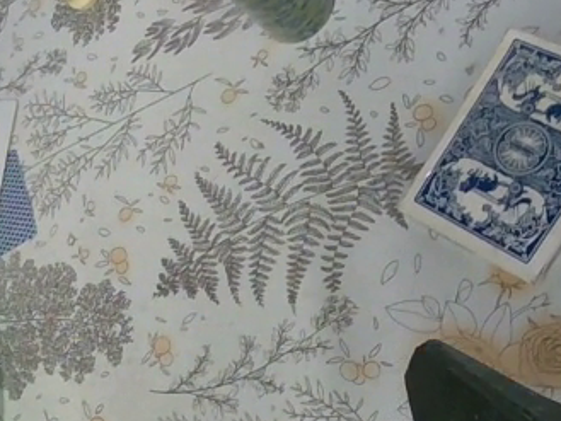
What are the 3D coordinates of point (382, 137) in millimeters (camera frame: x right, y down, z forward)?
(48, -34, 364)

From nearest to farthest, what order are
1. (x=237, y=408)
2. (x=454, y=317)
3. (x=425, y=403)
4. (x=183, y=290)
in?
(x=425, y=403) < (x=454, y=317) < (x=237, y=408) < (x=183, y=290)

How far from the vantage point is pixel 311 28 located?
383 millimetres

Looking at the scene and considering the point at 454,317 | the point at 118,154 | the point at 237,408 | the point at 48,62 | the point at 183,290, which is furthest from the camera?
the point at 48,62

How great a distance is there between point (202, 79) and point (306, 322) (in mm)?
149

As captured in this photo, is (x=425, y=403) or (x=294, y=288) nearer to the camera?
(x=425, y=403)

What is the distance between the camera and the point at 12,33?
0.48 metres

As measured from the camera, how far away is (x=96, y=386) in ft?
1.32

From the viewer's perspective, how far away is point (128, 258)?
0.41 meters

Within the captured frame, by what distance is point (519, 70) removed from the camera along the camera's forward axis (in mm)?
326

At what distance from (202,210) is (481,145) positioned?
14.8 cm

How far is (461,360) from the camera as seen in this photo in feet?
0.43

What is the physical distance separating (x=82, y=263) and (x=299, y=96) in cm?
15.7

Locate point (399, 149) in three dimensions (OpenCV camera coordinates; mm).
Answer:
(55, -28, 359)

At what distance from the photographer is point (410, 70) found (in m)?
0.36

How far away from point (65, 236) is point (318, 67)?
177 millimetres

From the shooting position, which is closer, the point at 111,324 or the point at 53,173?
the point at 111,324

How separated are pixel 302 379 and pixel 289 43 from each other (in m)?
0.17

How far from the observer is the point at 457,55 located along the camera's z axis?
1.171ft

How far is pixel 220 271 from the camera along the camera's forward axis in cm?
38.5

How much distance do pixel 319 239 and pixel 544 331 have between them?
4.32 inches

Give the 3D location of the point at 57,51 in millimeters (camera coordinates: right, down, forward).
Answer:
(-142, -100, 464)

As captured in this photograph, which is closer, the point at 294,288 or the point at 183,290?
the point at 294,288
